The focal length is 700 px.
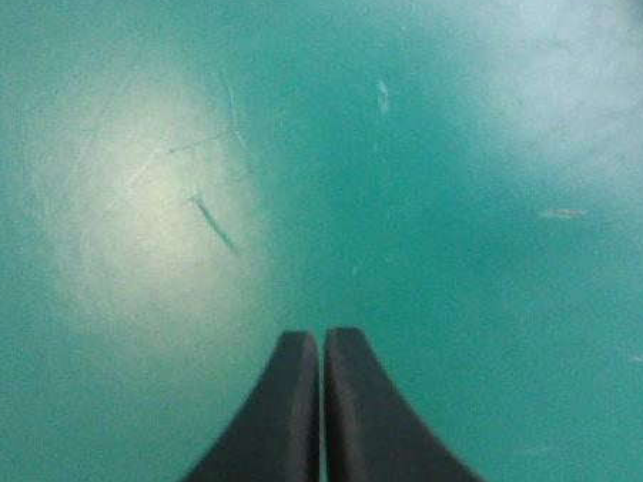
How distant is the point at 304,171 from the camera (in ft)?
0.575

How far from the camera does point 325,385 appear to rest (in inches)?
4.00

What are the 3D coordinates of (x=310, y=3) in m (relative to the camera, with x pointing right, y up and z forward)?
(-0.003, 0.056, 0.164)

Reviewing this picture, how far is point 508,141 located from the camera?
0.544ft

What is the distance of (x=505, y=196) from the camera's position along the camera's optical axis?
169 millimetres

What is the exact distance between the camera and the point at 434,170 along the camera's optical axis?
6.70 inches

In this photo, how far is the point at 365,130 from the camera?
0.170m

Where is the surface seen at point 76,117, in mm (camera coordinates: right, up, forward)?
(-63, 32, 181)

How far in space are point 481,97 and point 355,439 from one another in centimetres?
10.3

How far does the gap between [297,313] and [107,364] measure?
57 mm

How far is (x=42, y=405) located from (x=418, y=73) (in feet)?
0.464

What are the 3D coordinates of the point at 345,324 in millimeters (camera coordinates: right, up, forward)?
(6, -22, 185)

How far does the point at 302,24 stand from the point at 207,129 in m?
0.035

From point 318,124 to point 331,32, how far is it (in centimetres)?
2.2

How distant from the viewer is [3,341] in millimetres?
203

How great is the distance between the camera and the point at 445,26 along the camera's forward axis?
0.161m

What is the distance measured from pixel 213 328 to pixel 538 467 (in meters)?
0.092

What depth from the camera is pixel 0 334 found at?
0.664 ft
